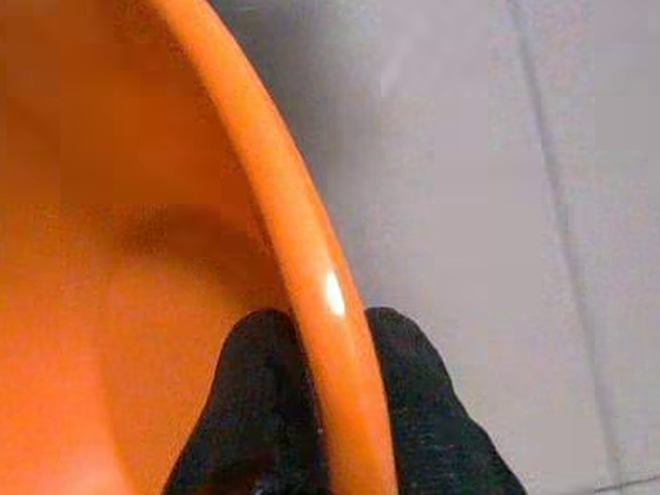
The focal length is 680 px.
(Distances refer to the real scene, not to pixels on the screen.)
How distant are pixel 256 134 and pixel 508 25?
2.325 feet

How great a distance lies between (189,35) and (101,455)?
14.0 centimetres

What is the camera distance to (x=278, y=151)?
6.7 cm

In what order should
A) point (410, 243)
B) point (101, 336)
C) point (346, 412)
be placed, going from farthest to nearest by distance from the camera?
point (410, 243)
point (101, 336)
point (346, 412)

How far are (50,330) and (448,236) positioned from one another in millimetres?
534

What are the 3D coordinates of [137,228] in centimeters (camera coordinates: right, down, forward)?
(-4.4, -0.4, 15.4)

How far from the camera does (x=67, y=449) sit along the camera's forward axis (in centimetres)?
17.9

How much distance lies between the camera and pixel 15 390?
0.587 ft

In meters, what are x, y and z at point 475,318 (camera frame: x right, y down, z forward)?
(0.138, 0.069, 0.660)

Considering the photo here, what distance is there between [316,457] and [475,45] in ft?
2.29

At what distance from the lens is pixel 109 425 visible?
0.577ft

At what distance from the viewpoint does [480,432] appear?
0.07 metres

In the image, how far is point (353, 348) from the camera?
0.203ft

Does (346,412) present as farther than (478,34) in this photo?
No

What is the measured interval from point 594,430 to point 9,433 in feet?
1.94

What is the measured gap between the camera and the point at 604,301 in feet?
2.21

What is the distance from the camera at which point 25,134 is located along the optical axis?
0.14 m

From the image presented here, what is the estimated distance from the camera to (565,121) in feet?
2.32

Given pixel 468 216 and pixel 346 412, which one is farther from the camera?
pixel 468 216

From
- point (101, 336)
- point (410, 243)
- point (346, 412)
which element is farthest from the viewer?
point (410, 243)

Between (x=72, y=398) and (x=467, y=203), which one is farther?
(x=467, y=203)

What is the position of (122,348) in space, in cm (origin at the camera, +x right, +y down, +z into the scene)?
(-5.3, 2.6, 16.8)
